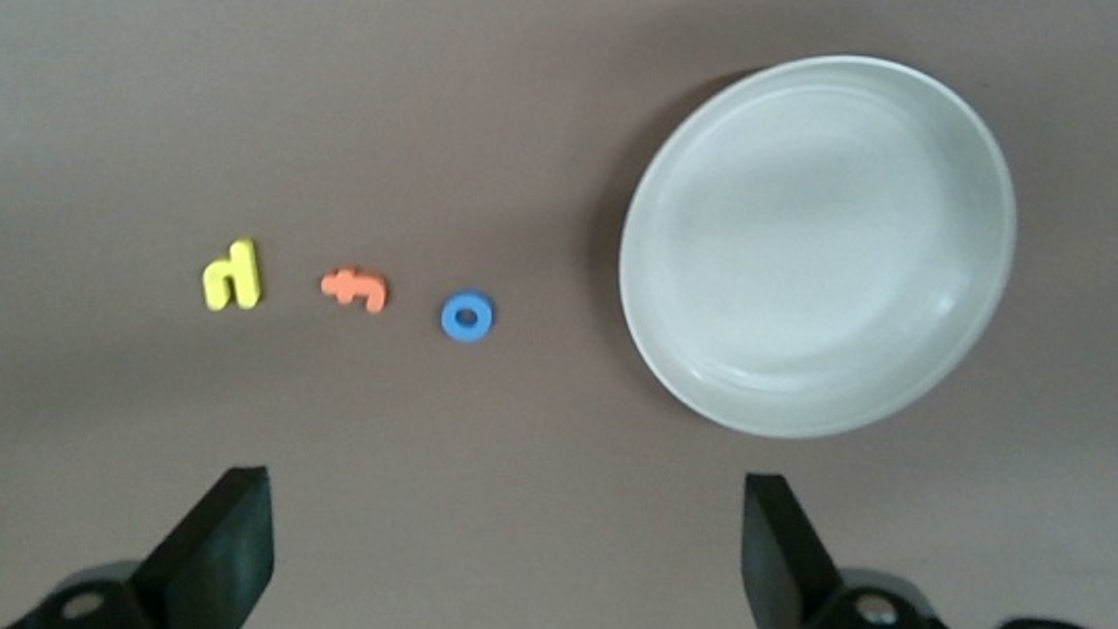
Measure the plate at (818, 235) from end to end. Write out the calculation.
Actual size ≈ 19.6 cm
Edges: (623, 247), (1013, 247)
Apparent size = 1013 − 623 = 390 px
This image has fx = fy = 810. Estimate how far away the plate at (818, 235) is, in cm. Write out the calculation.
Depth = focal length × actual size / apparent size = 810 × 19.6 / 390 = 40.7 cm
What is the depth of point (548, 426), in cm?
43.1
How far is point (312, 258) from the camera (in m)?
0.391
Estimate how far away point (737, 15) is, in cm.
37.6
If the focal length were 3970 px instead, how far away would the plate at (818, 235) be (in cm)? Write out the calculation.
Depth = focal length × actual size / apparent size = 3970 × 19.6 / 390 = 199.5 cm
